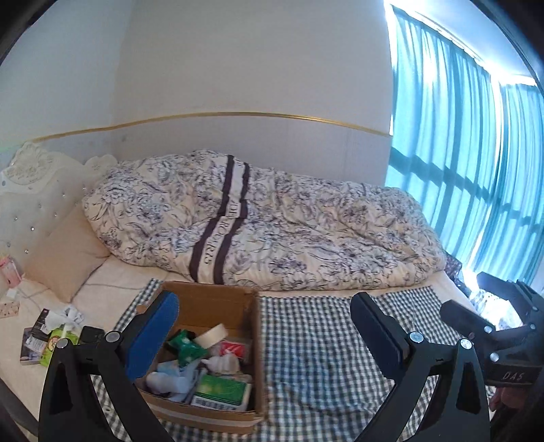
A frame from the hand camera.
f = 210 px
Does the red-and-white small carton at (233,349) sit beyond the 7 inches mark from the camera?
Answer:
Yes.
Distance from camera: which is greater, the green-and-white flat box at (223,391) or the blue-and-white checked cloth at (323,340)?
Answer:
The blue-and-white checked cloth.
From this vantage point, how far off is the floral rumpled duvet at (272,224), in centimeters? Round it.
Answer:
Approx. 88 centimeters.
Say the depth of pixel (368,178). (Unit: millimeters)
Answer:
Approx. 1263 millimeters.
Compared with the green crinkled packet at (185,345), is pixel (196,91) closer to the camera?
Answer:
No.
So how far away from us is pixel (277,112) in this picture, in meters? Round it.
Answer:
Approx. 1.13 meters.
